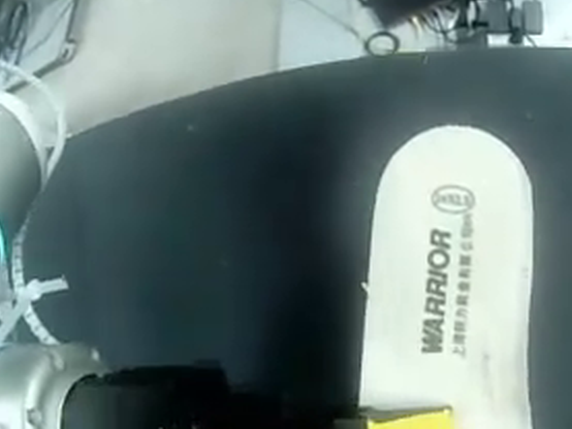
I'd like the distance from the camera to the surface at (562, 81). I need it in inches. about 11.7 in
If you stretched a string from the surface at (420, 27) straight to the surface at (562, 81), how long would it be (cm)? about 75.9 cm
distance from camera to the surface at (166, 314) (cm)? about 42.9 cm
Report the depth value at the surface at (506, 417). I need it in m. about 0.146 m
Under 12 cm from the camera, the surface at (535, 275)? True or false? false
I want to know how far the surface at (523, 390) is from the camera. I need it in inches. about 5.7 in
